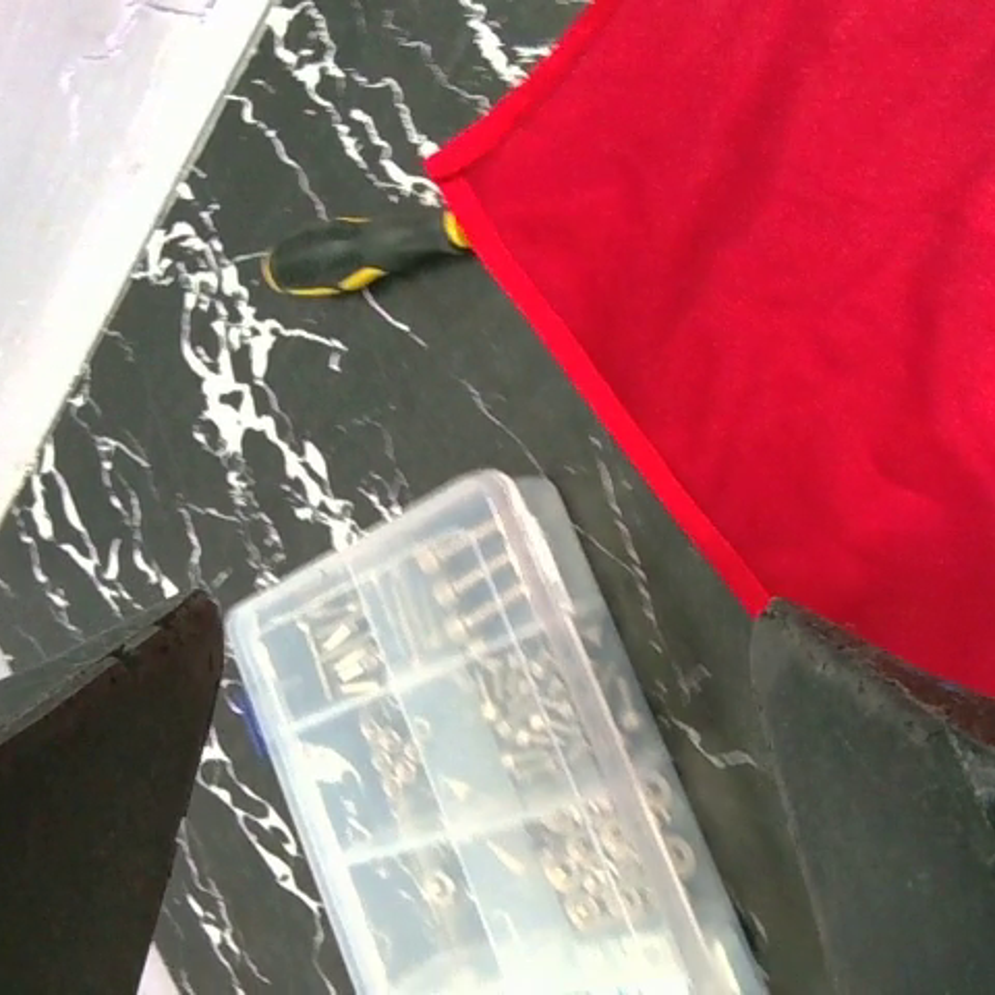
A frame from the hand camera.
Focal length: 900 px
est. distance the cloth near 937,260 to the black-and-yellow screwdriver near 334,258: 7.6 inches
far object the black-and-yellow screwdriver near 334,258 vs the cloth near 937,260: the black-and-yellow screwdriver
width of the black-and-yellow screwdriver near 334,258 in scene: 0.9 inches
